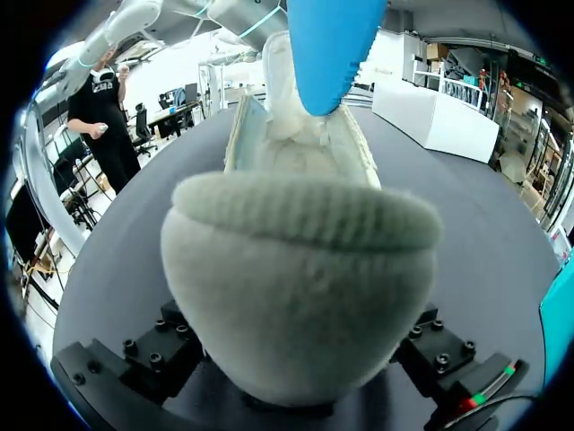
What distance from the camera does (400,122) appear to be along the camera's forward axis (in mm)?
430

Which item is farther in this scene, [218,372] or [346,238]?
[218,372]

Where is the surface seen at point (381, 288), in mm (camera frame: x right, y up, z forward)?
(20, -16, 41)

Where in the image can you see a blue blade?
[333, 45]

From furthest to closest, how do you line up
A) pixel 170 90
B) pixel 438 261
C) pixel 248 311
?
pixel 170 90 → pixel 438 261 → pixel 248 311

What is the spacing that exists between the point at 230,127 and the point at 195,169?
24.9 centimetres

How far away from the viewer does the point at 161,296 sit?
0.122 metres

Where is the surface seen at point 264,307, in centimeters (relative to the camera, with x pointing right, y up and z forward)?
(-0.8, -1.9, 3.9)

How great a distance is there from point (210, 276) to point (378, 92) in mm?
739

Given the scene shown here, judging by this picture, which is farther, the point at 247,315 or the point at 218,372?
the point at 218,372

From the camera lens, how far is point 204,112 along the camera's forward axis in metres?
1.635

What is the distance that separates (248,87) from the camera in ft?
11.142

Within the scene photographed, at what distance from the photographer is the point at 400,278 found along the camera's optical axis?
4.2 centimetres

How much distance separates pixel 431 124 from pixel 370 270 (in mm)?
443

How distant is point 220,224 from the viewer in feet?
0.139

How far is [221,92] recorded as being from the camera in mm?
1574

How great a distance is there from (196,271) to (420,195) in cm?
26.3

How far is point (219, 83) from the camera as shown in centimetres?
147.6
